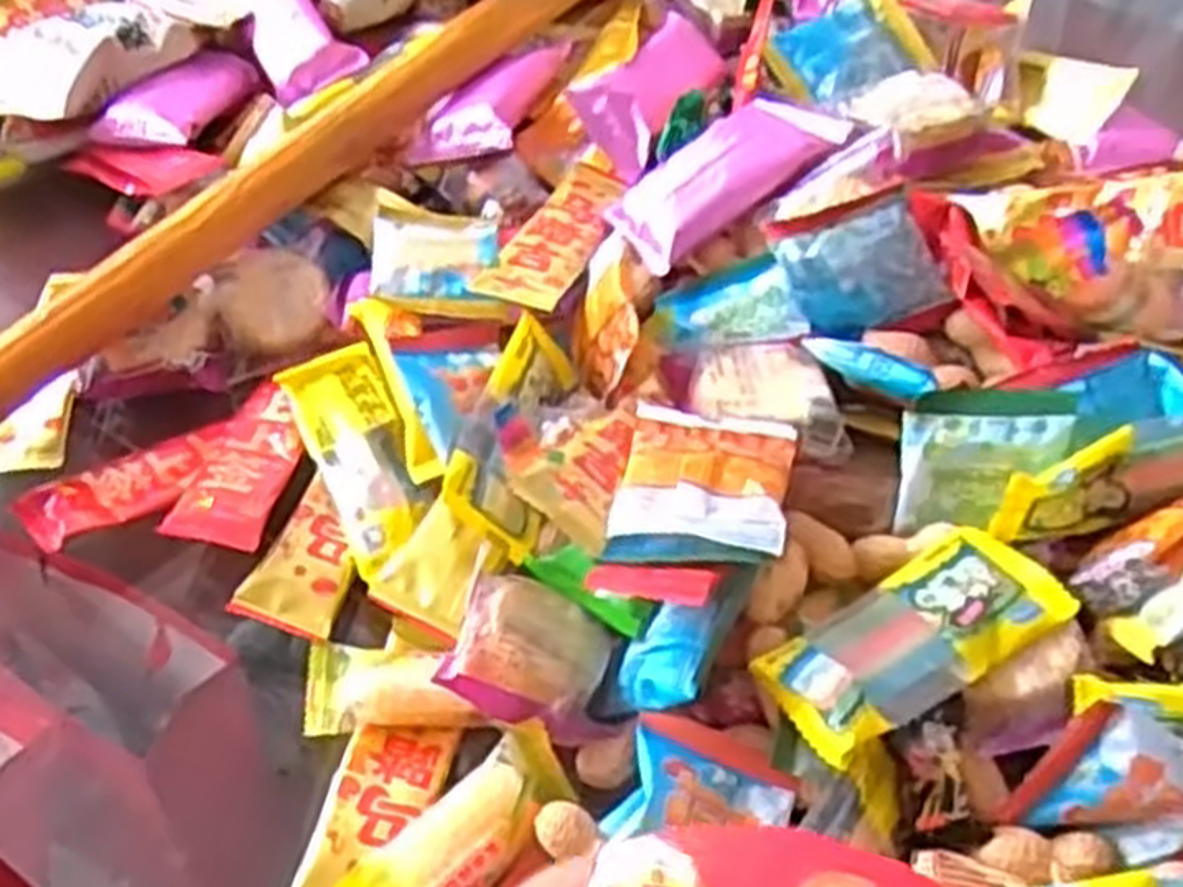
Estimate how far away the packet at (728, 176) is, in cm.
46.3
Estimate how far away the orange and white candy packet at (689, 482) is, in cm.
37.3
